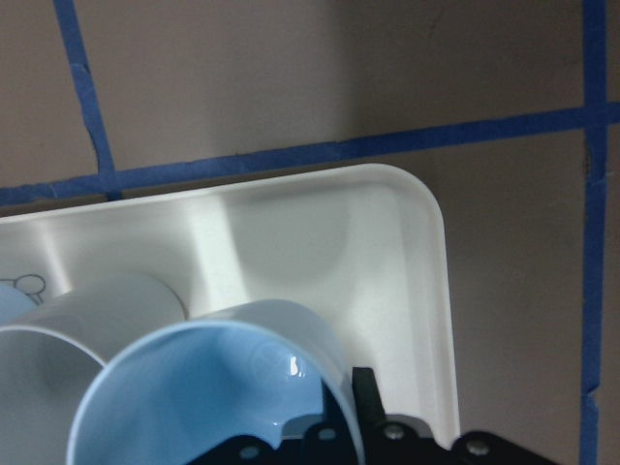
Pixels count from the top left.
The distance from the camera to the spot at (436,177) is 216 millimeters.
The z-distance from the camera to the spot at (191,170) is 222 millimeters.
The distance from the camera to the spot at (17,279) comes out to 238 millimeters.
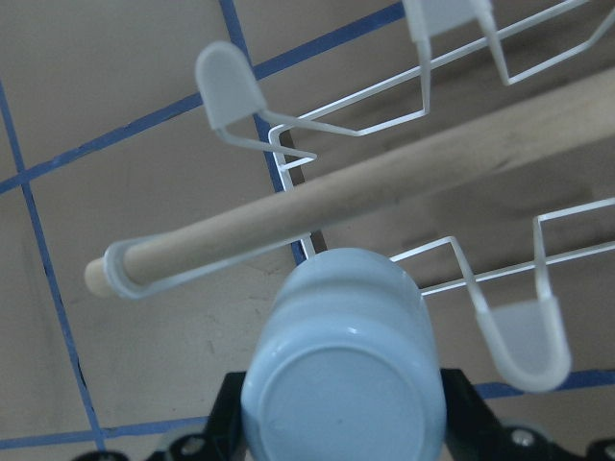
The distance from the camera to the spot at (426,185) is 108 millimeters.
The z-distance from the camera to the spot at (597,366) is 251 millimeters.
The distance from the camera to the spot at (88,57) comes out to 355 millimeters.
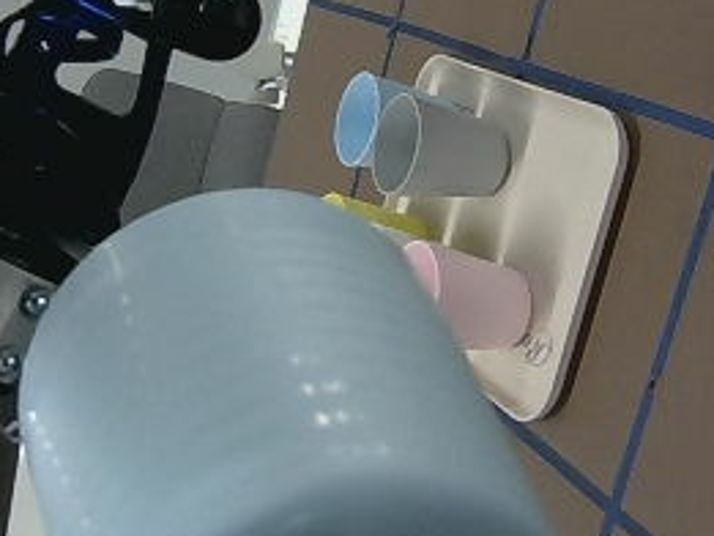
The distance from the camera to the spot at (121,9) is 293 millimeters.
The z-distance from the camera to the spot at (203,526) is 173 millimeters.
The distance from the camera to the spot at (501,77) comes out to 973 millimeters.
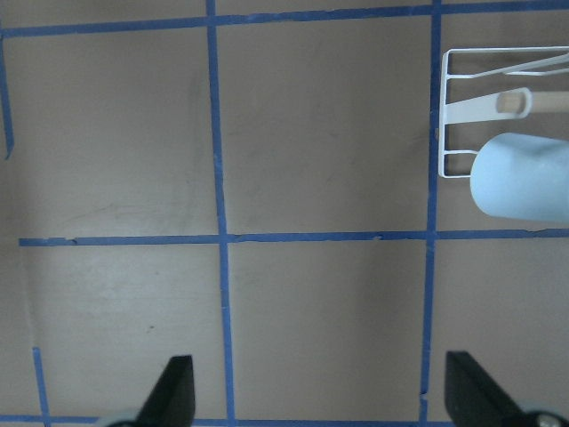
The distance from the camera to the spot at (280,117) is 453 millimeters.
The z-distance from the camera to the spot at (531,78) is 432 millimeters.
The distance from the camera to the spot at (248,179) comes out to 467 millimeters.
